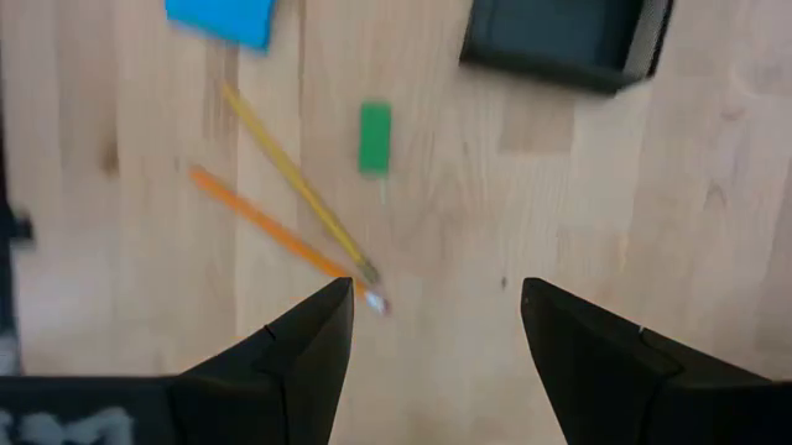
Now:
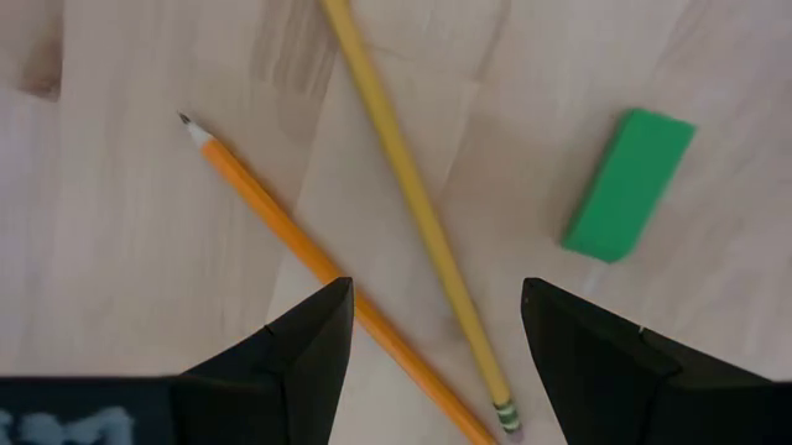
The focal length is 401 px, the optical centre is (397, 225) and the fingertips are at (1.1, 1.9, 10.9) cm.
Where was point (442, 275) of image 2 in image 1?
[312, 205]
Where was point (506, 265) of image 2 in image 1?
[342, 193]
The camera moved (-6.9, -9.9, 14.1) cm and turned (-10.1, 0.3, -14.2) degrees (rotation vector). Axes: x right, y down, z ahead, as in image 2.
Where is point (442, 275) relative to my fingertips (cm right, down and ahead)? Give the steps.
In image 1: (312, 205)
Lens distortion: small
Corrected for the turn = (312, 205) rotated by (10.1, -0.3, 14.2) degrees = (324, 112)
Shift in y = 112 − 275 = -163 px
Pixels from centre = 112 − 225 = -113 px
Depth = (focal length × move down − pixels from centre × move ahead) ÷ shift = (401 × (-9.9) − (-113) × 14.1) ÷ (-163) = (-3969.9 − (-1593.3)) ÷ (-163) = -2376.6 ÷ (-163) = 14.6 cm
Right of the camera = (x − centre x) × depth ÷ focal length = (442 − 397) × 14.6 ÷ 401 = 1.6 cm
Down from the camera = (y − centre y) × depth ÷ focal length = (275 − 225) × 14.6 ÷ 401 = 1.8 cm
Offset = (right, down, depth) − fingertips = (1.6, 1.8, 14.6) − (1.1, 1.9, 10.9) = (0.5, -0.1, 3.7) cm
Would closing now pinch that exact spot? no
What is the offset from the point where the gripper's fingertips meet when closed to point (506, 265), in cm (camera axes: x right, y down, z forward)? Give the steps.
In image 1: (342, 193)
Lens distortion: small
Corrected for the turn = (342, 193) rotated by (10.1, -0.3, 14.2) degrees = (357, 107)
Shift in y = 107 − 265 = -158 px
Pixels from centre = 107 − 225 = -118 px
Depth = (focal length × move down − pixels from centre × move ahead) ÷ shift = (401 × (-9.9) − (-118) × 14.1) ÷ (-158) = (-3969.9 − (-1663.8)) ÷ (-158) = -2306.1 ÷ (-158) = 14.6 cm
Right of the camera = (x − centre x) × depth ÷ focal length = (506 − 397) × 14.6 ÷ 401 = 4.0 cm
Down from the camera = (y − centre y) × depth ÷ focal length = (265 − 225) × 14.6 ÷ 401 = 1.5 cm
Offset = (right, down, depth) − fingertips = (4.0, 1.5, 14.6) − (1.1, 1.9, 10.9) = (2.9, -0.4, 3.7) cm
Would closing now pinch that exact spot? no
